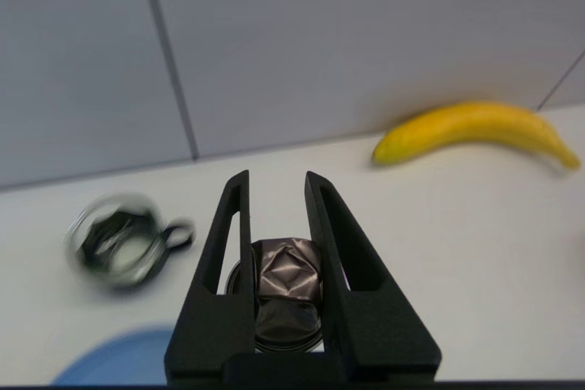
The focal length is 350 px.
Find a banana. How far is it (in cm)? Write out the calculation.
Position in the image: (474, 121)
Opposite edges: (389, 132), (558, 136)
Apparent size = √((558 − 389)² + (136 − 132)²) = 169 px
Physical size ≈ 16.9 cm
Distance = focal length × physical size / apparent size = 350 × 16.9 / 169 = 35.0 cm
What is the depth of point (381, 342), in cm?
6.6
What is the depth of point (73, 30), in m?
0.265
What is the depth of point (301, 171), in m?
0.385
